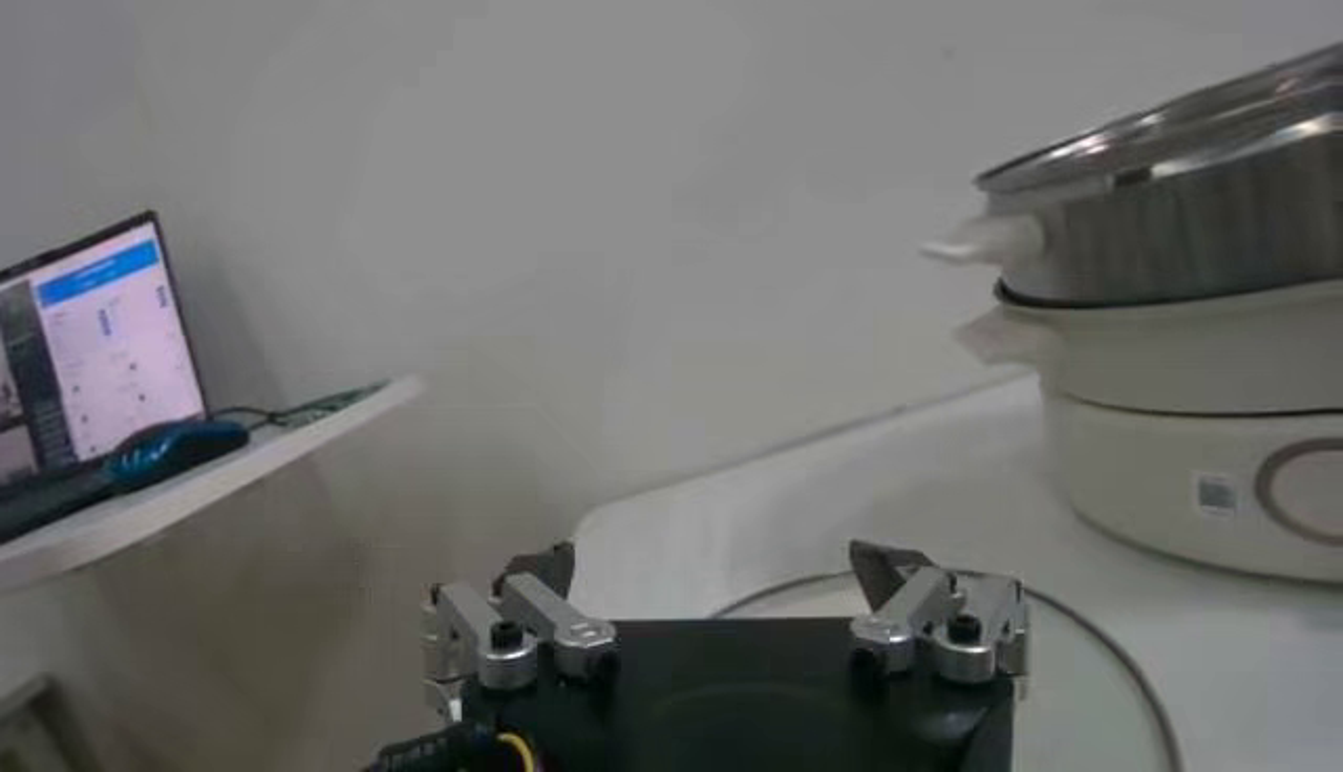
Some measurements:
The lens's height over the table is 242 mm.
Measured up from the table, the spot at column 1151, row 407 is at 91 mm.
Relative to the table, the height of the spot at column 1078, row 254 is 169 mm.
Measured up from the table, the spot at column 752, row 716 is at 165 mm.
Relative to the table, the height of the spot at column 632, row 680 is 170 mm.
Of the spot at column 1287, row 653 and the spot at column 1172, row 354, the spot at column 1172, row 354 is higher.
